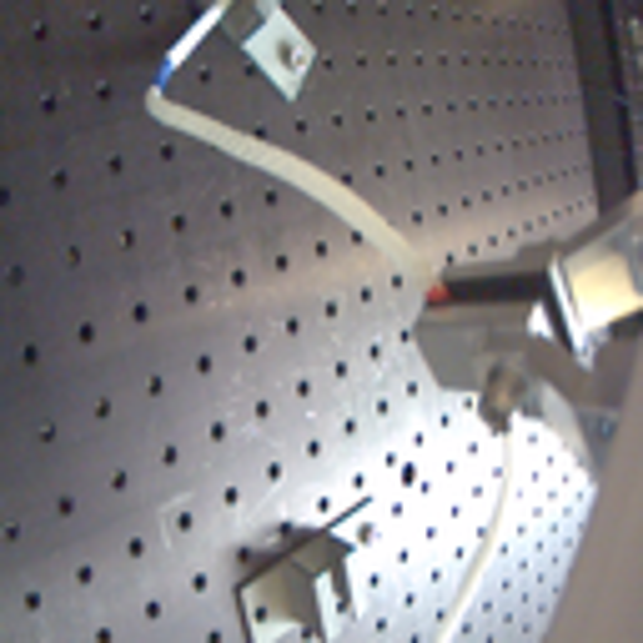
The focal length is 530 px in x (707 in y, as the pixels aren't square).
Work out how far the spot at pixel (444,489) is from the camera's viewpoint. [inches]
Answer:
13.1 inches
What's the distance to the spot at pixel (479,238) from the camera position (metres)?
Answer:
0.347 metres
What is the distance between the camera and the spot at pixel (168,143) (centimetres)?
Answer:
22.3 centimetres
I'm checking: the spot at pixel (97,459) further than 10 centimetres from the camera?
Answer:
yes
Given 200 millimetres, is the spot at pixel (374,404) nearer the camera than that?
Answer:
no
